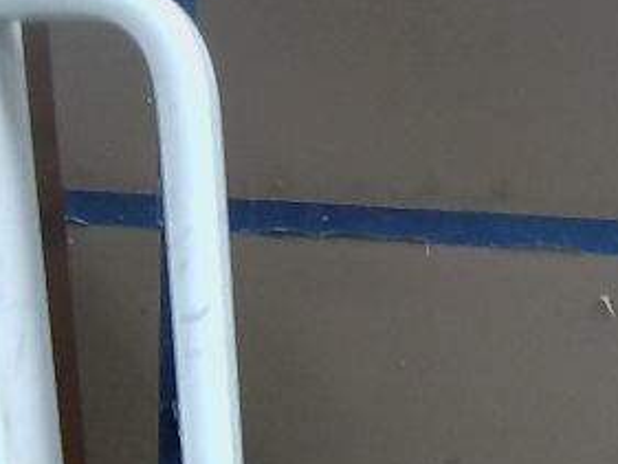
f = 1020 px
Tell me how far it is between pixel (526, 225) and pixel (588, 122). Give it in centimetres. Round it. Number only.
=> 4
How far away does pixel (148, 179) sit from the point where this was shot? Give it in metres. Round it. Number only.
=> 0.33
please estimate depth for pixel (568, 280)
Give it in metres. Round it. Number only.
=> 0.32
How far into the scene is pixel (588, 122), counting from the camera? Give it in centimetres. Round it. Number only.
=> 31
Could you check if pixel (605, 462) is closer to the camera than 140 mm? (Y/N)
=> N
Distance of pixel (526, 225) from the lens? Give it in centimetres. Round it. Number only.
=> 32
